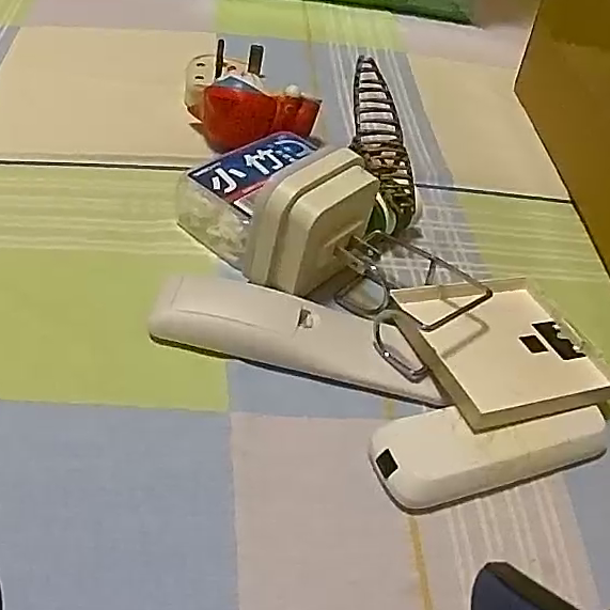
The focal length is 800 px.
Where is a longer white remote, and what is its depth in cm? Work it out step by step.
Position in the image: (254, 323)
Edge pixels: (294, 371), (310, 302)
Size in pixels = √((310 - 294)² + (371 - 302)²) = 71 px
Actual size ≈ 3.3 cm
Depth = focal length × actual size / size in pixels = 800 × 3.3 / 71 = 37.2 cm
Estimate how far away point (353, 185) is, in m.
0.354
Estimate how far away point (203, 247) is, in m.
0.402
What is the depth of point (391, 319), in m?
0.368
